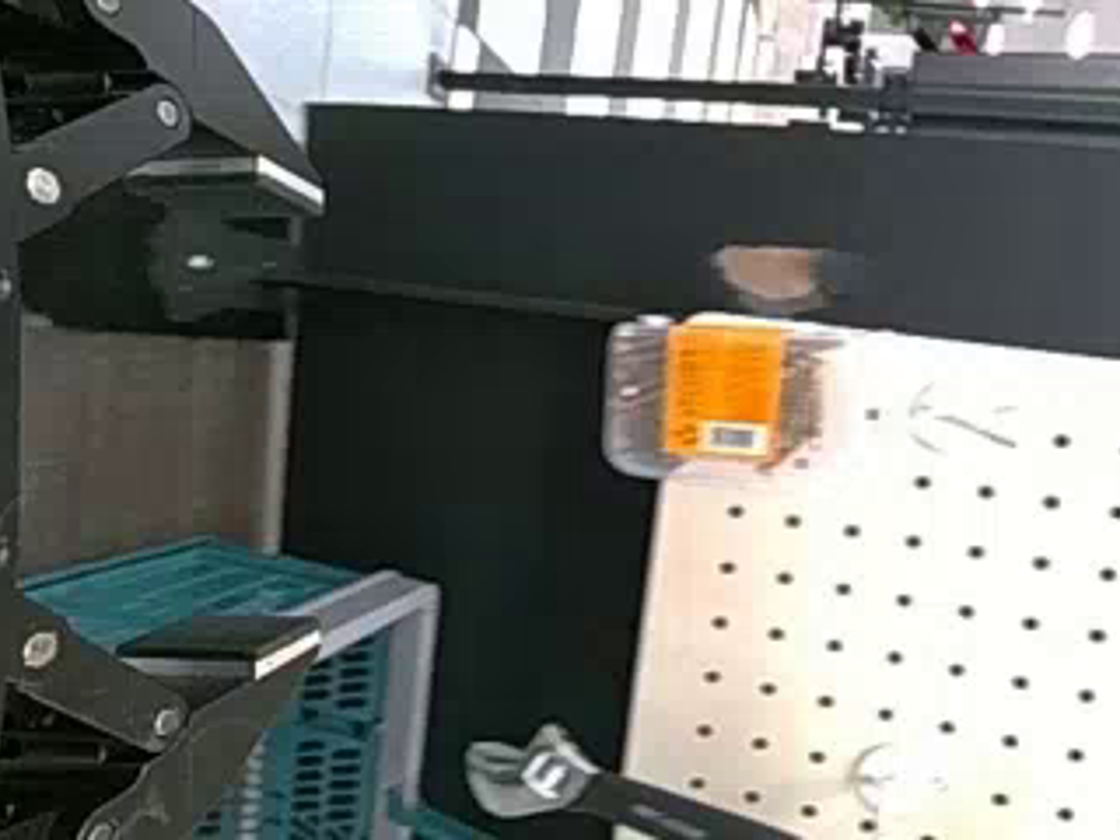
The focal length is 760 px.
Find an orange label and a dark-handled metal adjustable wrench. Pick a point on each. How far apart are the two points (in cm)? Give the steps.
Orange label: pixel (722, 390), depth ≈ 28.9 cm
Dark-handled metal adjustable wrench: pixel (547, 775), depth ≈ 31.5 cm
Offset in the image plane ≈ 17.5 cm
Depth offset = 31.5 - 28.9 = 2.6 cm
Distance = sqrt(offset in the image plane^2 + depth offset^2) = sqrt(17.5^2 + 2.6^2) = 17.7 cm
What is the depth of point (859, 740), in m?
0.375
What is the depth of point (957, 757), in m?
0.365
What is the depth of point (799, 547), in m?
0.379
